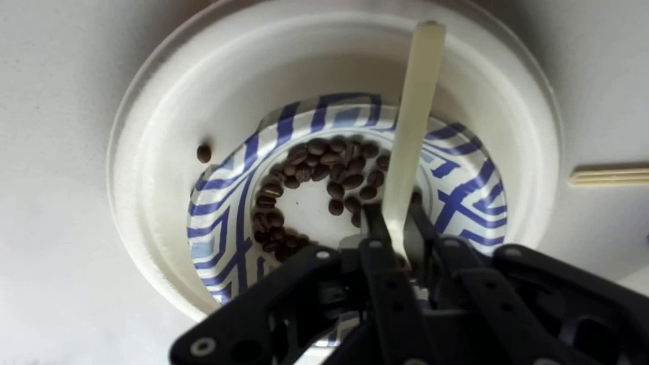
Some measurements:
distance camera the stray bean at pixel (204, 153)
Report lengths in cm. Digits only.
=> 17.0
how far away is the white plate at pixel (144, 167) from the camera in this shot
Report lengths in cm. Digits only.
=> 15.9
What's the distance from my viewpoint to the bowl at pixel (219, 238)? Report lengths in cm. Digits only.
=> 16.6
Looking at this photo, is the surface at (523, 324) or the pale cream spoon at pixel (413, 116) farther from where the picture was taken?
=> pale cream spoon at pixel (413, 116)
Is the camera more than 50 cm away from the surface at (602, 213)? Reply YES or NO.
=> NO.
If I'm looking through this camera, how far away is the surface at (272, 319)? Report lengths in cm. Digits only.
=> 9.4
